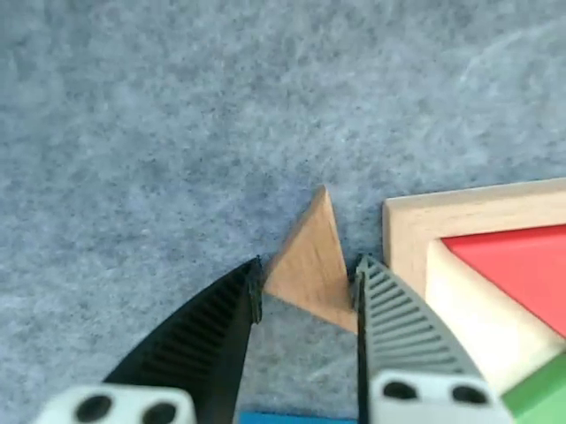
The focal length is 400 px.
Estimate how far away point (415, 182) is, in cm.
10.6
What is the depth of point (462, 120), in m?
0.098
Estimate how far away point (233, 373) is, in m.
0.102
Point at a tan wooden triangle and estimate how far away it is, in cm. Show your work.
Location: (307, 277)
Endpoints: (268, 275), (343, 258)
Size in pixels = sqrt((343 - 268)**2 + (275 - 258)**2) = 77 px
True size ~ 2.2 cm
Depth = focal length * true size / size in pixels = 400 * 2.2 / 77 = 11.4 cm
